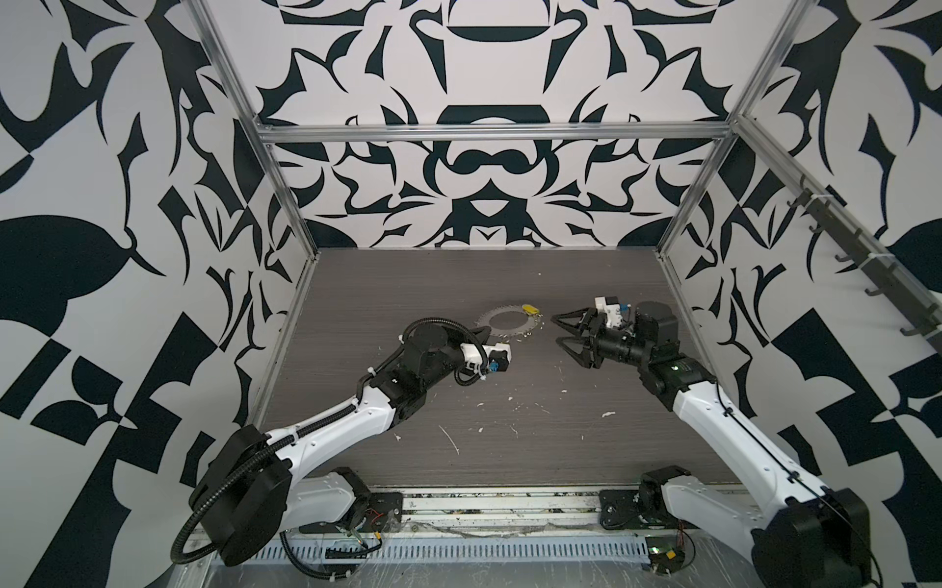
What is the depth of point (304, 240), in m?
1.199
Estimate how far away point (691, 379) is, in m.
0.564
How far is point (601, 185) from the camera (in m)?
1.099
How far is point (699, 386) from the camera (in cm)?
55.2
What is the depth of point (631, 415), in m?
0.882
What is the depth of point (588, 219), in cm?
119.2
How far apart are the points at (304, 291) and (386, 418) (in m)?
0.750
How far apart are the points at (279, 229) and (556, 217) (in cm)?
84.0
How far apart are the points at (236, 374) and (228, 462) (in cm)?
55.1
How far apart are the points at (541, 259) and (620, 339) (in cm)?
62.0
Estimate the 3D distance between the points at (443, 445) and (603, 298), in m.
0.483
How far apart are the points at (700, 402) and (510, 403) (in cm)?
45.8
